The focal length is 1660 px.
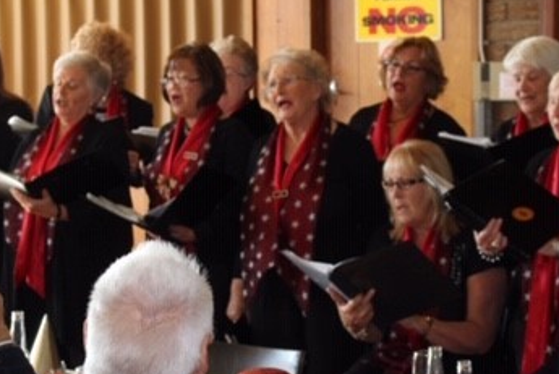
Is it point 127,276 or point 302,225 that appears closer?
point 127,276

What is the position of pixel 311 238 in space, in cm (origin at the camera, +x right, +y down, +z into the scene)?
(11, 18, 581)

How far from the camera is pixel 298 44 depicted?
27.9 ft

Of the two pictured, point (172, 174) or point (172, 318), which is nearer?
point (172, 318)

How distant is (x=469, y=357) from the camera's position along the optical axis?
504 cm

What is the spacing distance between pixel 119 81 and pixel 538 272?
286 cm

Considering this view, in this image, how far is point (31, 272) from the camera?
6.53m

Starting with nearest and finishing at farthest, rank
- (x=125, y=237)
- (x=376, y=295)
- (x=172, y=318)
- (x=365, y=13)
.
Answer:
(x=172, y=318) → (x=376, y=295) → (x=125, y=237) → (x=365, y=13)

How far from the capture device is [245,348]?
481cm

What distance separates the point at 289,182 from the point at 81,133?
1.07 m

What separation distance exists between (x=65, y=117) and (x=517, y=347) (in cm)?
224

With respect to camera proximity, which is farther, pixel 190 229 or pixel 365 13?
pixel 365 13

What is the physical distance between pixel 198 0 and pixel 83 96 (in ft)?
8.09

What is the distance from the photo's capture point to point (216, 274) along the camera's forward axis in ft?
20.6

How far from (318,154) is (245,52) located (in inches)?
50.3

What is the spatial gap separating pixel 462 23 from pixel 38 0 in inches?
107

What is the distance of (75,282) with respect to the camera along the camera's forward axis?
6548 mm

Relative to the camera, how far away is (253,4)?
866 centimetres

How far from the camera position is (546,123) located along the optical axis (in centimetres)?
601

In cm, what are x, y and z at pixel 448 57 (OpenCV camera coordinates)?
(82, -63, 805)

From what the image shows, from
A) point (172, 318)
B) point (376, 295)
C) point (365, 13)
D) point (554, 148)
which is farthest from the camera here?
point (365, 13)

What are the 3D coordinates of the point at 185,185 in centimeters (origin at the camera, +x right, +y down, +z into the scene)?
(-33, -1, 589)

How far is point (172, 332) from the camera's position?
9.29ft
